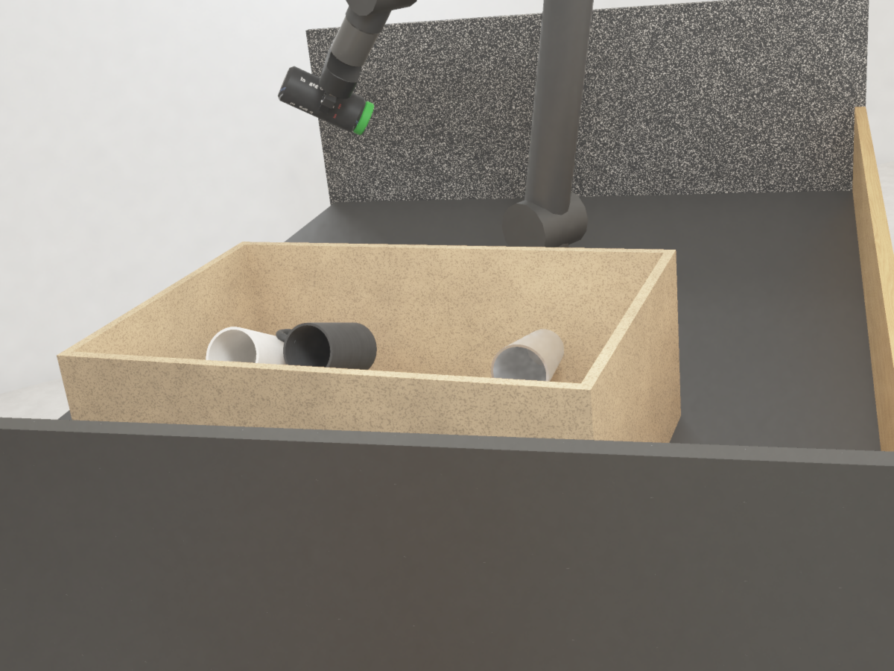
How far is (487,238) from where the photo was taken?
226.5cm

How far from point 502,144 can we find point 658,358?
122.6 cm

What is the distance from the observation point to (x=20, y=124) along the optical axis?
3.532 meters

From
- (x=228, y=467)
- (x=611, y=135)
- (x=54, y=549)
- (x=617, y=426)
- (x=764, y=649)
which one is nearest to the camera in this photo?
(x=764, y=649)

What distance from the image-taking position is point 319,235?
240.2 centimetres

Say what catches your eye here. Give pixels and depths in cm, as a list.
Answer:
- cup (527, 360): 146.0 cm

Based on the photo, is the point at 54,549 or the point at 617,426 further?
the point at 617,426

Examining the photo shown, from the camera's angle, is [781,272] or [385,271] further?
[781,272]

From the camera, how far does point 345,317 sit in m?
1.596

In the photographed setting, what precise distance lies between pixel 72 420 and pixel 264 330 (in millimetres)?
710

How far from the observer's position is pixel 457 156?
8.268ft

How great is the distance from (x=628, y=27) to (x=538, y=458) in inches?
65.97

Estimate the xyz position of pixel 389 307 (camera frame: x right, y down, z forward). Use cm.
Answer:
(-7.7, -3.7, 156.5)

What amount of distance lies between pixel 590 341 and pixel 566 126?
307 mm

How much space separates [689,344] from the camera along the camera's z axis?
5.551ft

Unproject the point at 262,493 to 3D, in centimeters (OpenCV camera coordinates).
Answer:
(-14.1, 12.1, 90.1)

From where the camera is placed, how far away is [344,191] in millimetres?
2625

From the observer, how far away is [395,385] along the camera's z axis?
1136mm
